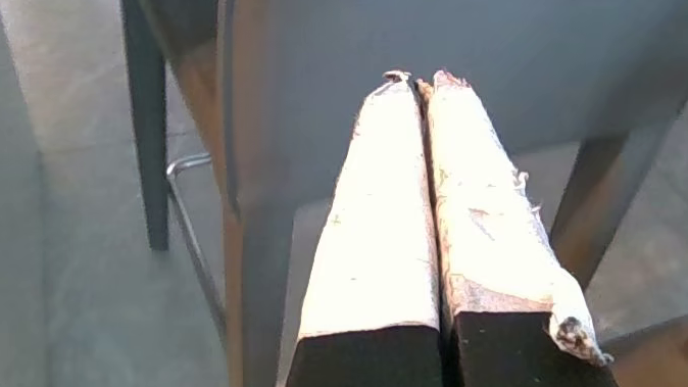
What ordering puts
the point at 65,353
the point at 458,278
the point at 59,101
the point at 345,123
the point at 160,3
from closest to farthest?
the point at 458,278 < the point at 345,123 < the point at 160,3 < the point at 65,353 < the point at 59,101

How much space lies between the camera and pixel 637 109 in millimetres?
499

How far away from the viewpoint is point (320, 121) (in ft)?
1.22

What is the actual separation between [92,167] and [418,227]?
1.17 meters

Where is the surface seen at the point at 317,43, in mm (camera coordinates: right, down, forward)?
(-13, -75, 328)

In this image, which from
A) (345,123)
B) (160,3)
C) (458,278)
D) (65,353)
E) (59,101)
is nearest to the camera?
(458,278)

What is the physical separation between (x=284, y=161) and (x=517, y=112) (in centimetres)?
16.3

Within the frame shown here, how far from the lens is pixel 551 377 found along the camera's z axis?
0.241ft

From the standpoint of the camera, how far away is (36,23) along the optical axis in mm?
1449

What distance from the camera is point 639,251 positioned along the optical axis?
1.16 metres

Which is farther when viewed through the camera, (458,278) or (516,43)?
(516,43)

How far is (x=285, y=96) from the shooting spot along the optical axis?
348 mm

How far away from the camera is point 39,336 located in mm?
876

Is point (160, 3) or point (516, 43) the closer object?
point (516, 43)

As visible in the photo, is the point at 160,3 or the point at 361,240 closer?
the point at 361,240

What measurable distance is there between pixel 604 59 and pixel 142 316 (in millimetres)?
768

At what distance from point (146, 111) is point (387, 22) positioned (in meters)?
0.56

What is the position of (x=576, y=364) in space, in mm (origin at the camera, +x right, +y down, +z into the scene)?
(26, 19, 75)

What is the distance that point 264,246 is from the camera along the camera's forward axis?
1.452ft

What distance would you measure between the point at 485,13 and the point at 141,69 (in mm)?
527

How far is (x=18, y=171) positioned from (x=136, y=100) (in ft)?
0.75

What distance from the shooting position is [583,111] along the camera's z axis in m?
0.47

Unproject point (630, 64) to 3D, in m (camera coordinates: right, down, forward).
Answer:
(0.199, -0.089, 0.447)
